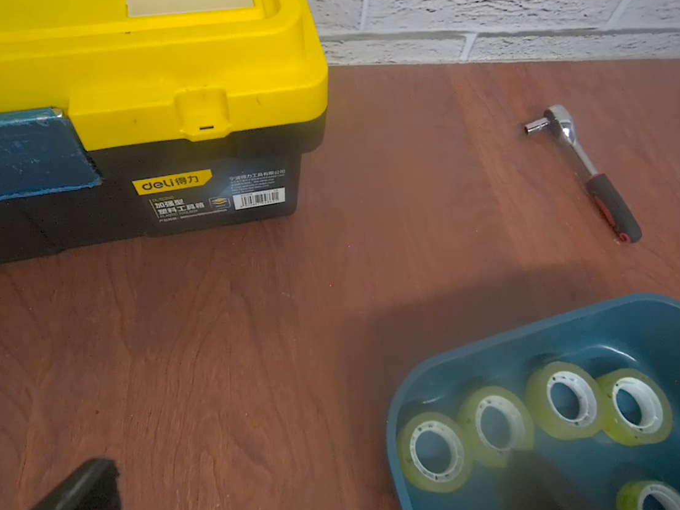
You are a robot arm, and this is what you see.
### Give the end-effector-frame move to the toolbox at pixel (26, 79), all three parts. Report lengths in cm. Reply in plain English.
Roughly 14.6 cm to the left, 5.8 cm up and 15.8 cm forward.

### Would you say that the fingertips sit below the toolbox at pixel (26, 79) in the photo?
Yes.

